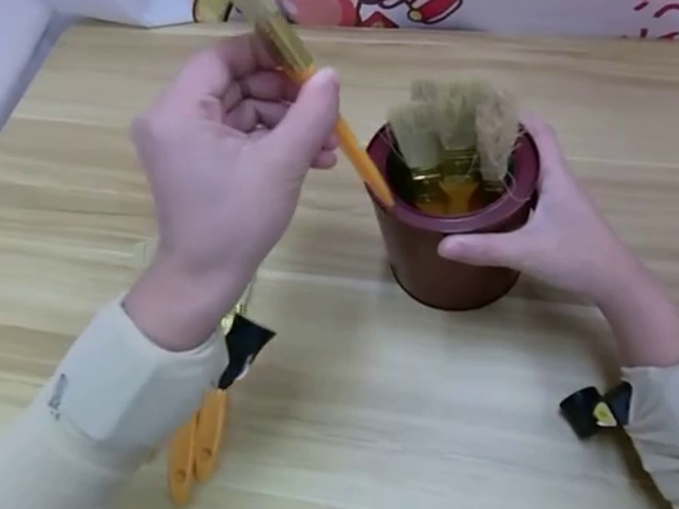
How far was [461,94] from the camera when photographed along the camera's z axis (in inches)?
12.40

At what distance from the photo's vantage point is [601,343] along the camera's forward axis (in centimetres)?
42.1

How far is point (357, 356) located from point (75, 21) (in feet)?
1.724

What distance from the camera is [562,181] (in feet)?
1.126

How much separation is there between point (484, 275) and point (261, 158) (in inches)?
9.03

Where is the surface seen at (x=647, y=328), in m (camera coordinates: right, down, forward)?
(0.166, 0.044, 0.324)

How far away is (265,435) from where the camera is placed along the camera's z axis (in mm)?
438

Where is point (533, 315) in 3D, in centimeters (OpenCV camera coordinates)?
(14.0, 4.9, 43.9)

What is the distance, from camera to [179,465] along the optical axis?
438 mm

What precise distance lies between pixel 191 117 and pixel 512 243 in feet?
0.605

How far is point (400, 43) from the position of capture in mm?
591

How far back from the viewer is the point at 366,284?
0.482 metres

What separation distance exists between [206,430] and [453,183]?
10.02 inches

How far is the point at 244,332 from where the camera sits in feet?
1.166

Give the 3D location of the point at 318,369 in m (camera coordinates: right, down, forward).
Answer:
(-0.014, 0.091, 0.451)

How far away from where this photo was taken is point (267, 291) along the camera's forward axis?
492mm
